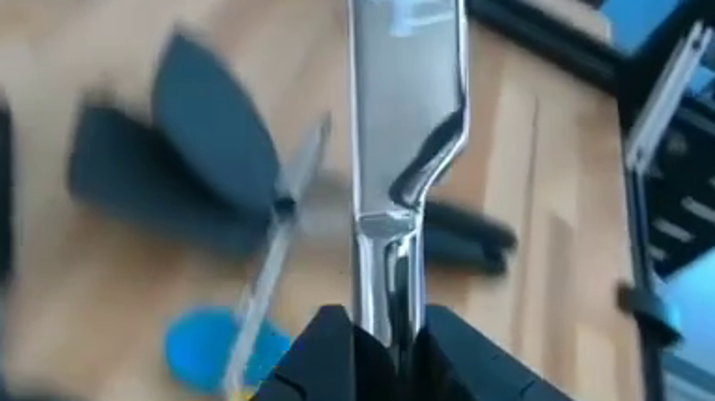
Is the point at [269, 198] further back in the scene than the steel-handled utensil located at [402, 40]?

Yes

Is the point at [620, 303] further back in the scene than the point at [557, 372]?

Yes

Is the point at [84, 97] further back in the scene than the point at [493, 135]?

No

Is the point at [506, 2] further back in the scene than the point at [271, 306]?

Yes

